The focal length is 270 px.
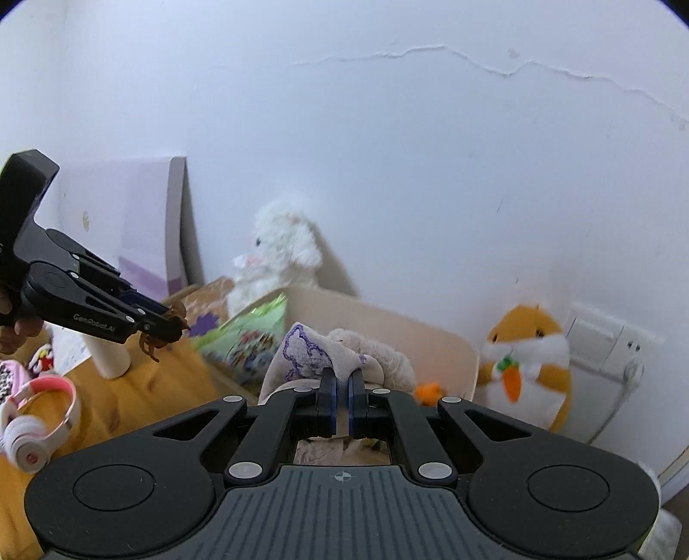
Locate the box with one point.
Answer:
[448, 344]

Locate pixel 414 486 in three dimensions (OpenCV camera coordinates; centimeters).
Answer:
(1.6, 4.5, 4.7)

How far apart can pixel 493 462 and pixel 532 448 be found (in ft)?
0.05

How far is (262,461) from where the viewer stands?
0.176 ft

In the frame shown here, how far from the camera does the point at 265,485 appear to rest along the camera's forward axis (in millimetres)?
47

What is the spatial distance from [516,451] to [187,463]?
8.7 centimetres

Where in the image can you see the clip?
(150, 344)

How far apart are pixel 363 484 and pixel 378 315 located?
0.910 ft

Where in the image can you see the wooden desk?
(150, 387)

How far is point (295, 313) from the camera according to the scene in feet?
1.12

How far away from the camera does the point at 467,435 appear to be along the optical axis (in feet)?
0.20

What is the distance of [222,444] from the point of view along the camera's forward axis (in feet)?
0.21

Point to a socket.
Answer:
[603,340]

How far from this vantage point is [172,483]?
40 mm

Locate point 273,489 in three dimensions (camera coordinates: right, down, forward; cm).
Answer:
(-1.6, 4.5, 4.6)

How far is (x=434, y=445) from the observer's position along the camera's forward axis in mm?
60

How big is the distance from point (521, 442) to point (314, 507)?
5.8 centimetres

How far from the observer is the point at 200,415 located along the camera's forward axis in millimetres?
72

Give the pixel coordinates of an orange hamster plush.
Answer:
(530, 366)
